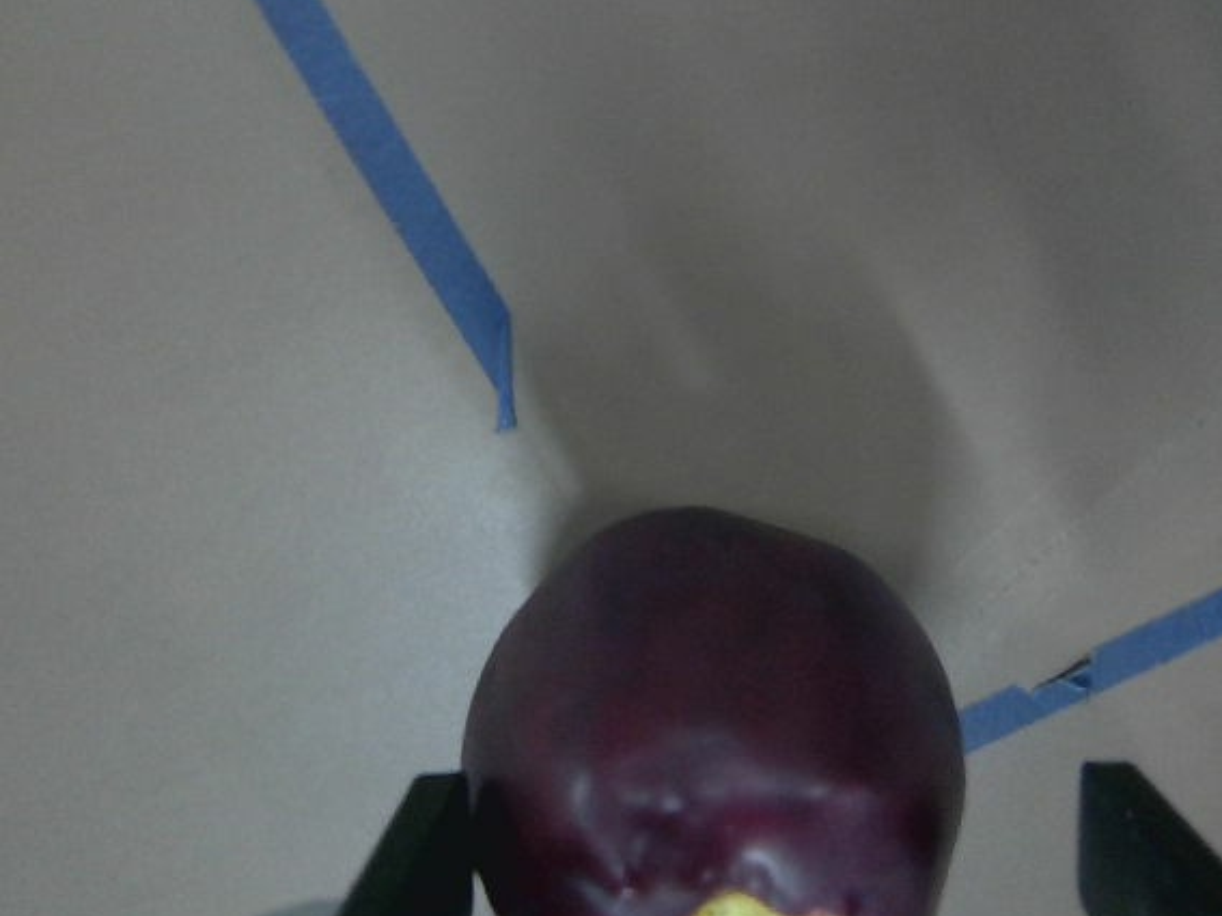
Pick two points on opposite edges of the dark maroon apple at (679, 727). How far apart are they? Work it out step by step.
Real size ≈ 7.7 cm
Opposite edges: (468, 727), (957, 727)
Size in pixels = 957 - 468 = 489 px
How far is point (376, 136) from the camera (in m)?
0.172
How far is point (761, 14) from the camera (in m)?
0.165
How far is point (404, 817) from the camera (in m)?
0.130
